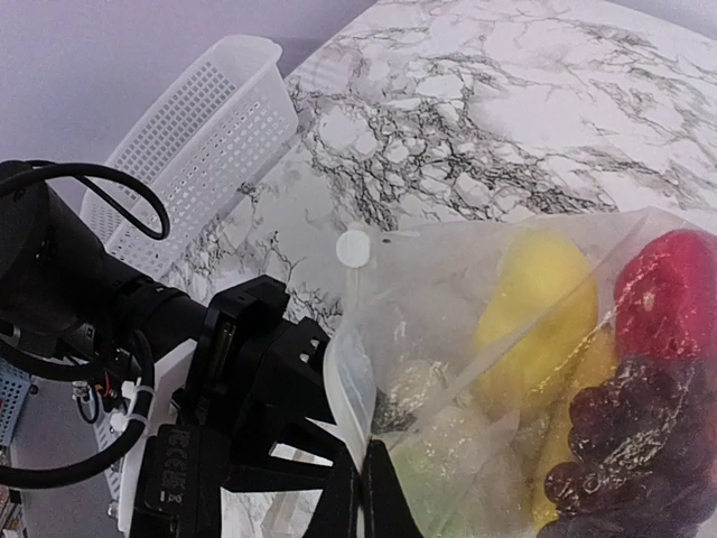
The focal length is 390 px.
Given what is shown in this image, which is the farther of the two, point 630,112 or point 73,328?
point 630,112

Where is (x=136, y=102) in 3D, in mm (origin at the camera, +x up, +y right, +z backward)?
(256, -334, -505)

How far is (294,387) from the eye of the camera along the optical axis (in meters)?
0.144

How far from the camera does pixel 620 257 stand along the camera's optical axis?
21.6 cm

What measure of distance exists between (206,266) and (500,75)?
0.383 metres

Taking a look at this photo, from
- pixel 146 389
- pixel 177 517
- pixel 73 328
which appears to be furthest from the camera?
pixel 73 328

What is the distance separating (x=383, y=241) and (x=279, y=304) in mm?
161

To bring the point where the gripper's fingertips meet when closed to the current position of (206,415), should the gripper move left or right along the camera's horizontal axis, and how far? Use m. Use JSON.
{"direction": "left", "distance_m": 0.059}

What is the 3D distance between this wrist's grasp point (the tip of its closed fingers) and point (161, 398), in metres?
0.081

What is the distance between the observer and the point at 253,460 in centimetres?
15.3

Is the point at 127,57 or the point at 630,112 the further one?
the point at 127,57

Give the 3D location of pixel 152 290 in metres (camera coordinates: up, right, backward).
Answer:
(-0.012, -0.097, -0.174)

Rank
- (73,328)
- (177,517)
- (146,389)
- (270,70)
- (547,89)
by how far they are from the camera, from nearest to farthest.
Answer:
(177,517), (146,389), (73,328), (547,89), (270,70)

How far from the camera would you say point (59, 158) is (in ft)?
1.570

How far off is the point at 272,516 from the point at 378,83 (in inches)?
18.05

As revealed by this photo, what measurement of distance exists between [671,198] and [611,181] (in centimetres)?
5.2

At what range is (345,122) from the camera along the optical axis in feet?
1.375

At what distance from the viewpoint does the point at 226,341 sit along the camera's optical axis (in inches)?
5.67

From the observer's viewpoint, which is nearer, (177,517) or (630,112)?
(177,517)

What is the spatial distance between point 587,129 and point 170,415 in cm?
35.3

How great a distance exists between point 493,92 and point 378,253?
0.203m

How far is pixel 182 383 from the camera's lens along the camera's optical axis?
5.63 inches

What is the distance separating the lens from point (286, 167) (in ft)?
1.420

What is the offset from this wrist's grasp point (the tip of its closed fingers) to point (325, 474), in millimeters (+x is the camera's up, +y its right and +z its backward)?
(-45, -12, -68)

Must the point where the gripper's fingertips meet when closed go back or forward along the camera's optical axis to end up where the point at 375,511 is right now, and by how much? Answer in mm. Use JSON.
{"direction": "back", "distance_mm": 30}

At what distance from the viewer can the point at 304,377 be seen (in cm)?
14.4

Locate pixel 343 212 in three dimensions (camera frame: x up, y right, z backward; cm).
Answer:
(5.0, -0.6, -36.0)
